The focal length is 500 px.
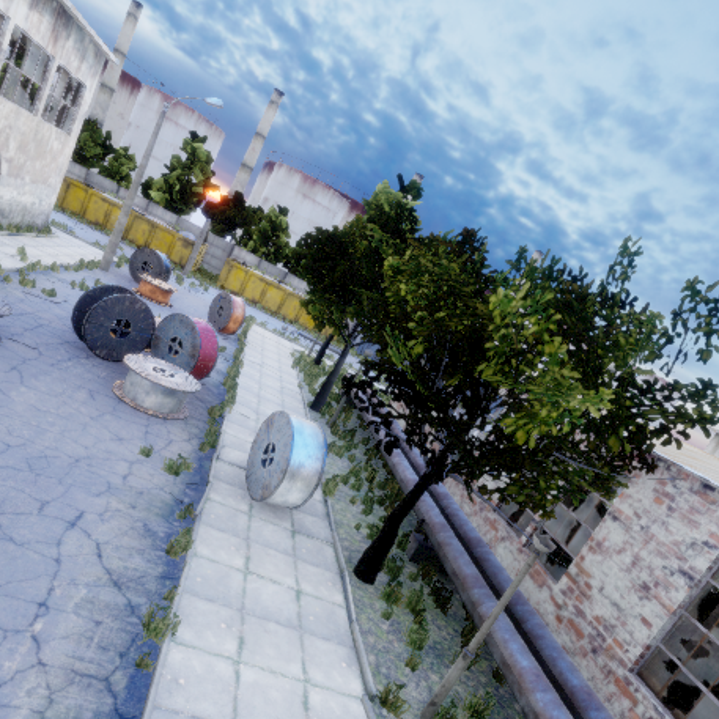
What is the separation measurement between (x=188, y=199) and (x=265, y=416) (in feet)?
129

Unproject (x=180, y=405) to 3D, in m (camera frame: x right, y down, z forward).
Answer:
(-4.84, 1.26, 13.19)

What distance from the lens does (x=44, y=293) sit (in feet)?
57.3

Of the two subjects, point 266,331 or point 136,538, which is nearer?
point 136,538

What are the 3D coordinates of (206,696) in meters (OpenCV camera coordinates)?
(-1.86, 4.10, 5.64)

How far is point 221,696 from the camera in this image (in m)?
5.74

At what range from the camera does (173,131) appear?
245 feet

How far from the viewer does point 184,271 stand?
134 feet

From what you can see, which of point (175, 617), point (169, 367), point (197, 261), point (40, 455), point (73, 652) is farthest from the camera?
point (197, 261)

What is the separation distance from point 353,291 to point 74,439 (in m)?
11.6

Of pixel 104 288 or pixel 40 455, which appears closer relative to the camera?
pixel 40 455

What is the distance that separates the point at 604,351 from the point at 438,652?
6.05m

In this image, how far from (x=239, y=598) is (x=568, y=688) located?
18.0 feet

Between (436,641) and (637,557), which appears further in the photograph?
(637,557)

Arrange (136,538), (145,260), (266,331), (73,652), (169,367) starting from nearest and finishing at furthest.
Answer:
(73,652), (136,538), (169,367), (145,260), (266,331)

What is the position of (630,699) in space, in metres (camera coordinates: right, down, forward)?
(5.07, 6.41, 9.17)

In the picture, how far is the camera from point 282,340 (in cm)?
3439

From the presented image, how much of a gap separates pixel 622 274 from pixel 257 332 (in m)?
26.5

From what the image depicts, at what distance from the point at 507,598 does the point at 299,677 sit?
3.13 m

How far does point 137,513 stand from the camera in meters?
8.36

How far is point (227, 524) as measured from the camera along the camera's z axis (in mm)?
9451

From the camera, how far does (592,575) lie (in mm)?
11252

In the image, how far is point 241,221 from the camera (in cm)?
5669
